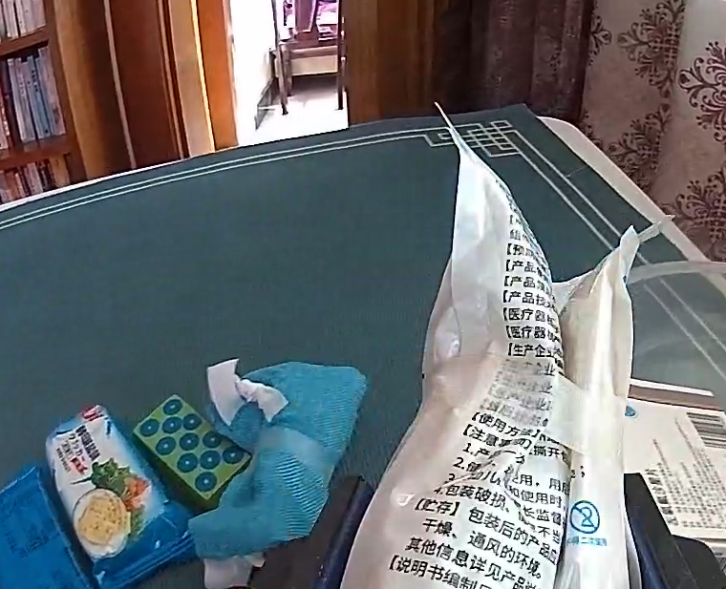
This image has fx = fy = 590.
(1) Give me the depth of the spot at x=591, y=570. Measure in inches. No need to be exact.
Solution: Roughly 3in.
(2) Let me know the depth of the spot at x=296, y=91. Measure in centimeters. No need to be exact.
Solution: Roughly 323cm.
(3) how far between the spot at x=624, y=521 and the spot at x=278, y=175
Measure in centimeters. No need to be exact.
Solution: Roughly 43cm.
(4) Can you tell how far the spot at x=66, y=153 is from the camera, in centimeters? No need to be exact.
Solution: Roughly 117cm.
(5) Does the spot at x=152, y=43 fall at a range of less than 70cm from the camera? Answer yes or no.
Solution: No.
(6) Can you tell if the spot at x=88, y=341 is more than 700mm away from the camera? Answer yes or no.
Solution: No.
